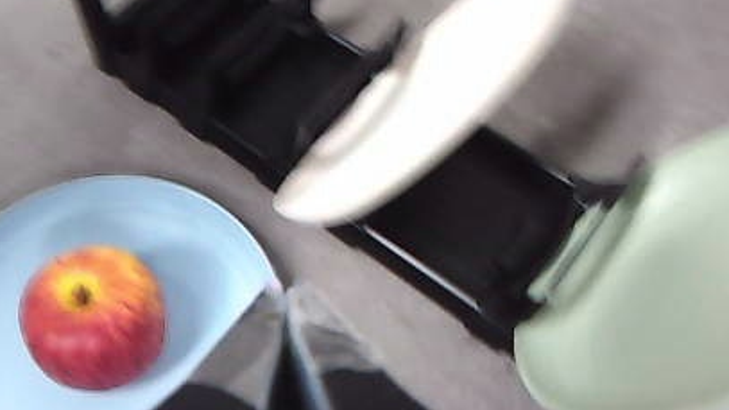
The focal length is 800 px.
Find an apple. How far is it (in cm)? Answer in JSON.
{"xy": [90, 316], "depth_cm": 39.1}
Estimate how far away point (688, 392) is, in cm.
32.7
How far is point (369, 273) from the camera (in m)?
0.48
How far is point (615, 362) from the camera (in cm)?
38.6
